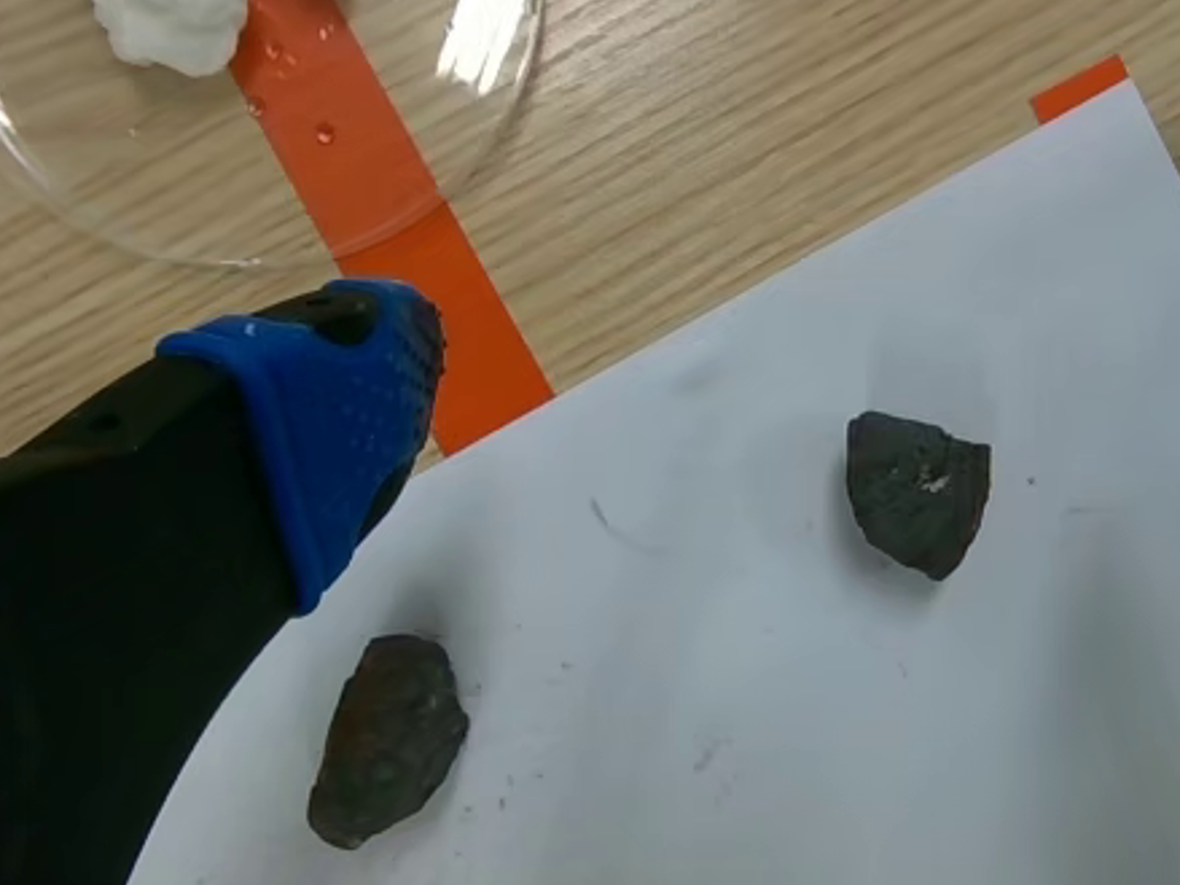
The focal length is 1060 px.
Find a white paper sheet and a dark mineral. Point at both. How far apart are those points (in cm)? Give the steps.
White paper sheet: pixel (952, 786), depth ≈ 17.5 cm
Dark mineral: pixel (917, 490), depth ≈ 16.0 cm
Difference in the image plane ≈ 5.2 cm
Depth difference = 17.5 - 16.0 = 1.5 cm
Straight-line distance = √(difference in the image plane² + depth difference²) = √(5.2² + 1.5²) = 5.4 cm
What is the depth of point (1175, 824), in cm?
17.9
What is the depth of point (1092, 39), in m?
0.19
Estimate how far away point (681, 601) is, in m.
0.17
